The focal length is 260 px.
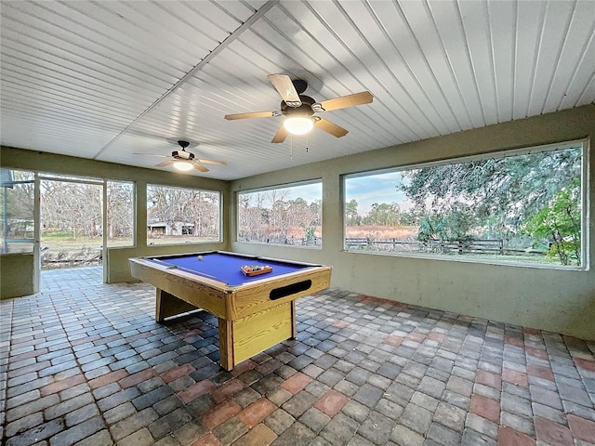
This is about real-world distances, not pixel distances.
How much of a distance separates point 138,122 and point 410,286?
172 inches

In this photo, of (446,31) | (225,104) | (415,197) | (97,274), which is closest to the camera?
(446,31)

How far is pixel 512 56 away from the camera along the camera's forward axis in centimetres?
191

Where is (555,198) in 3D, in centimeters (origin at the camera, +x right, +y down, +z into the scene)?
(305, -29, 307)

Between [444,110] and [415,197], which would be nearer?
[444,110]

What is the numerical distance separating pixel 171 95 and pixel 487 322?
4.45m

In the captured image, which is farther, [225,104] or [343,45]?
[225,104]

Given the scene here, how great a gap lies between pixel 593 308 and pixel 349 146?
3.45 m

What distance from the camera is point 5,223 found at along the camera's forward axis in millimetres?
4227

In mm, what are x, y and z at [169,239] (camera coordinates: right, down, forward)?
(-3079, 392, 6238)

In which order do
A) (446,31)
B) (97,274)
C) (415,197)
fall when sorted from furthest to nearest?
1. (97,274)
2. (415,197)
3. (446,31)

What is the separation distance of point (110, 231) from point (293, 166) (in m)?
4.00

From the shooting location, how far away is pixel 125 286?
5.02 metres

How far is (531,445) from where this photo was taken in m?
1.47

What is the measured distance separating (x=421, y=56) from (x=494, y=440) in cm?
254

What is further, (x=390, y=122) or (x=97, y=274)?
(x=97, y=274)

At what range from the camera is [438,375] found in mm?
2133

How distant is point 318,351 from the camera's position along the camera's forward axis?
8.32 ft

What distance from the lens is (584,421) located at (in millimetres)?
1650

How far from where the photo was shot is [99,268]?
7039 millimetres

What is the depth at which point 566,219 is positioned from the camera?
2998 mm

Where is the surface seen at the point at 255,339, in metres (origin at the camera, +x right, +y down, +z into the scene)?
(-0.40, 1.09, 2.43)

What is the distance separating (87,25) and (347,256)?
4.27m
